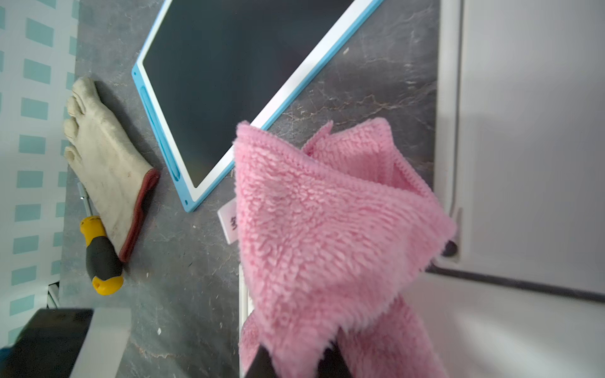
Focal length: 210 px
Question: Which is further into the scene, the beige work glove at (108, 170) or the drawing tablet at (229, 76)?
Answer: The beige work glove.

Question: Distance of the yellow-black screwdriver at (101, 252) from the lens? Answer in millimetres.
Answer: Approximately 276 millimetres.

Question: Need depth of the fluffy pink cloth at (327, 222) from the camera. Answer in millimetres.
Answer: Approximately 76 millimetres.

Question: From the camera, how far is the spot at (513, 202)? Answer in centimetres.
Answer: Approximately 10 centimetres.

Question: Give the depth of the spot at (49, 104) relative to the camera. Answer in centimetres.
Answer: Approximately 39 centimetres.

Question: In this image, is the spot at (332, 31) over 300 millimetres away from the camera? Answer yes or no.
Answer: No.

